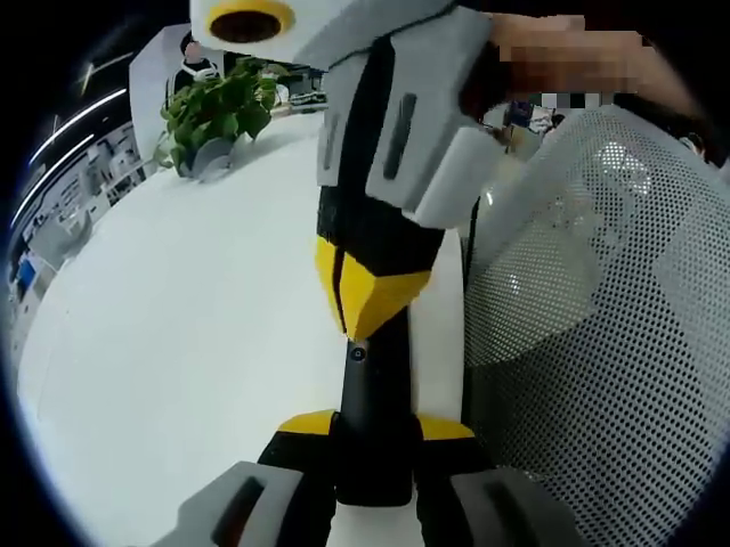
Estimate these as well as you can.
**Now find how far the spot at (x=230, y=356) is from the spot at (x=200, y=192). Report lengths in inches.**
13.1 inches

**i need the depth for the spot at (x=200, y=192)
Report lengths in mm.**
305 millimeters

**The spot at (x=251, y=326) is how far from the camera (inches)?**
6.2 inches

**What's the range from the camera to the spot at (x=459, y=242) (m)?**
0.230 meters

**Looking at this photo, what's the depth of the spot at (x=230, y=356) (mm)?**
142 millimeters

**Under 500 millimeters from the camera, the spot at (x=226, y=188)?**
yes

